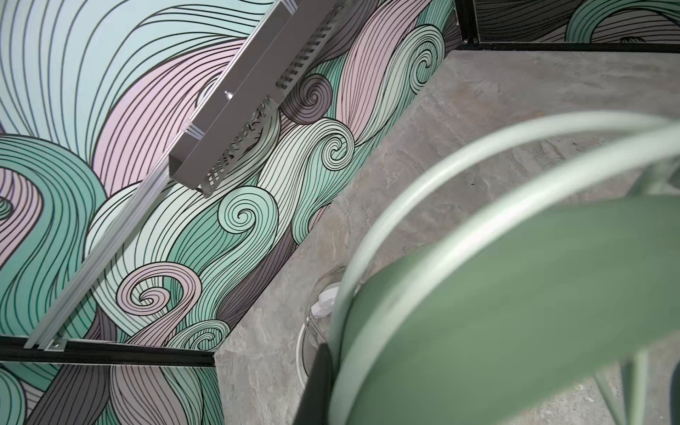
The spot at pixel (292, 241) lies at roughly 74.0 cm from the camera.
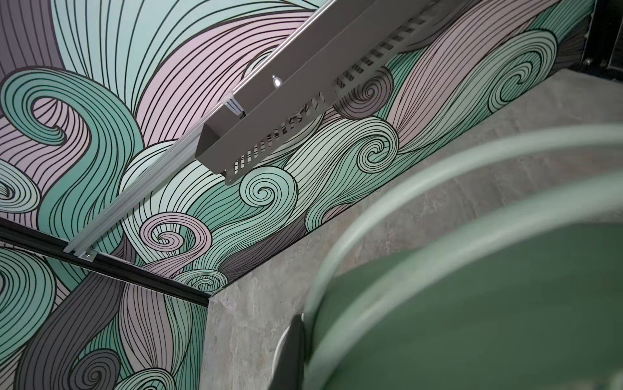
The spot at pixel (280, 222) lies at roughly 64.6 cm from the camera.
